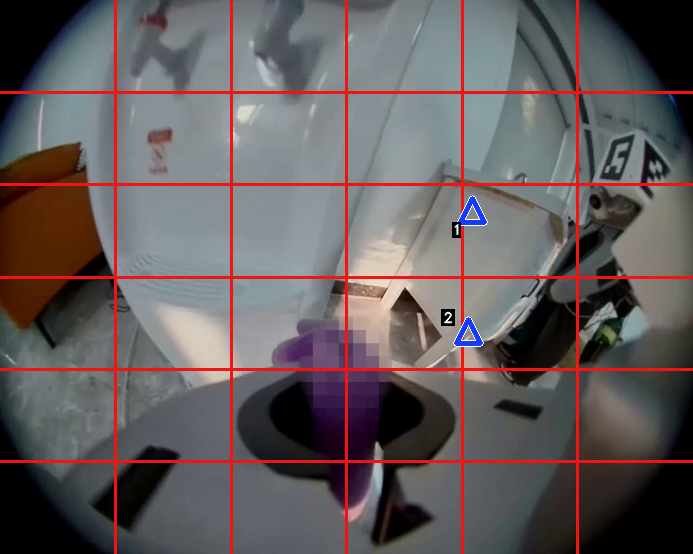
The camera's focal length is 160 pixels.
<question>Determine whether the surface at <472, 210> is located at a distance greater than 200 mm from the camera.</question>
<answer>Yep.</answer>
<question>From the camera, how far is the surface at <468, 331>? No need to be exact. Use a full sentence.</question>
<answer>The camera sees the surface at <468, 331> at a depth of 467 mm.</answer>
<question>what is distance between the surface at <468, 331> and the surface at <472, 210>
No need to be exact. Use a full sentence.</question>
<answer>A straight line from the surface at <468, 331> to the surface at <472, 210> would be 446 mm long.</answer>
